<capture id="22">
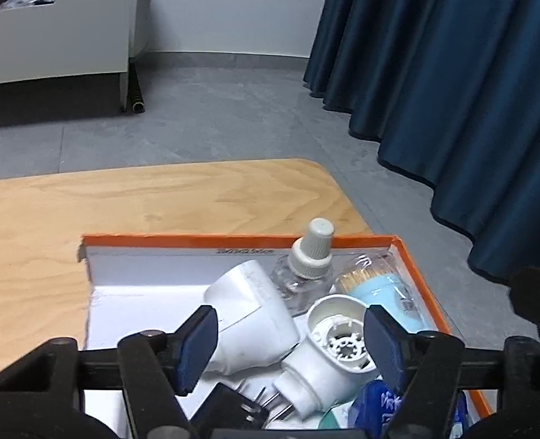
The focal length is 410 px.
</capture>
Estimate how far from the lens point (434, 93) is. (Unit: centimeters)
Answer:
105.2 centimeters
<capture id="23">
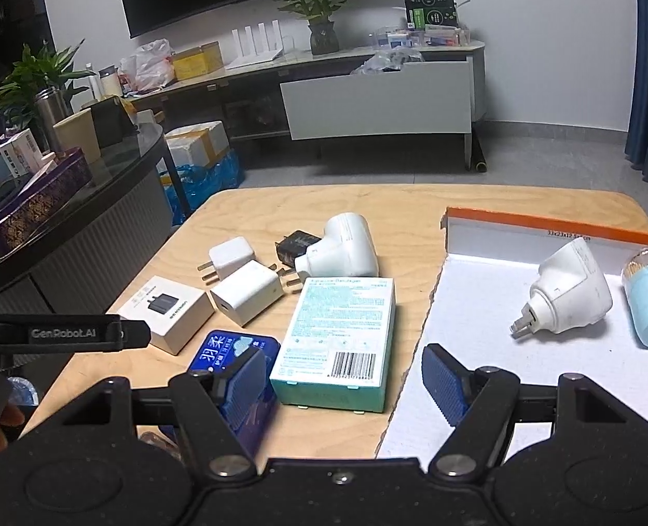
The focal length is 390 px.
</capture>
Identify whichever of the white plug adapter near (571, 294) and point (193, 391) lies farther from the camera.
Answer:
the white plug adapter near (571, 294)
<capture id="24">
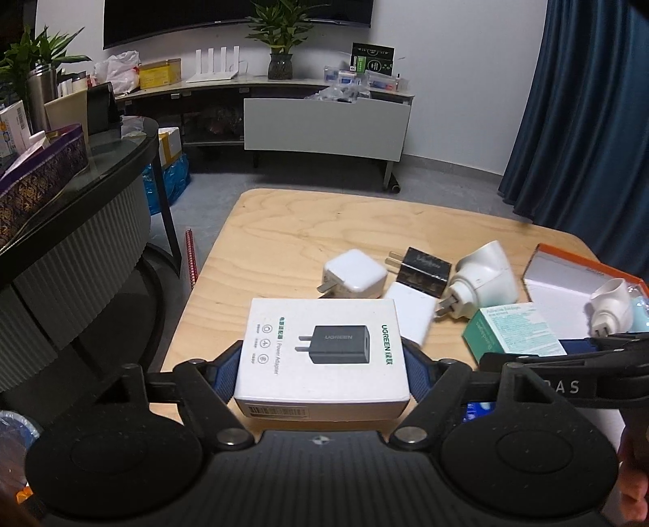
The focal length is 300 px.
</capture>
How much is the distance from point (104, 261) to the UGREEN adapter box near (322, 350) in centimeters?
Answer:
41.1 centimeters
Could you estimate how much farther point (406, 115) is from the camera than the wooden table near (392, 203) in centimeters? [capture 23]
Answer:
67.2 centimeters
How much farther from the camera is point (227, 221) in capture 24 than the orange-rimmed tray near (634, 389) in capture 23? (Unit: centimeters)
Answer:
13.0 centimeters
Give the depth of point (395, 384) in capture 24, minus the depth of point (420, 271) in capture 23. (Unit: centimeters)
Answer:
-21.2 centimeters
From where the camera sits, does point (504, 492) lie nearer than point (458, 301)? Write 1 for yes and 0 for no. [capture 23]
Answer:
1
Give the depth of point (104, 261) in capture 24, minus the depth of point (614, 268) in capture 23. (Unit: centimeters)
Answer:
10.4 centimeters
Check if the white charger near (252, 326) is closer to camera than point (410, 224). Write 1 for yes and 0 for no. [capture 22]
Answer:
1
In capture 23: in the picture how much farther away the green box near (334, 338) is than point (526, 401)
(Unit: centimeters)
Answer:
16.8 centimeters
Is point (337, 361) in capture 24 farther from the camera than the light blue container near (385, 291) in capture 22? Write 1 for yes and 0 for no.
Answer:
0
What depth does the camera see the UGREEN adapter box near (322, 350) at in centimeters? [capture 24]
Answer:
13.0 centimeters
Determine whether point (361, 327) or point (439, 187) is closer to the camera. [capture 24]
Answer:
point (361, 327)
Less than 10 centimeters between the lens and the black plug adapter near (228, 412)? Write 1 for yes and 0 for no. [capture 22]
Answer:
0
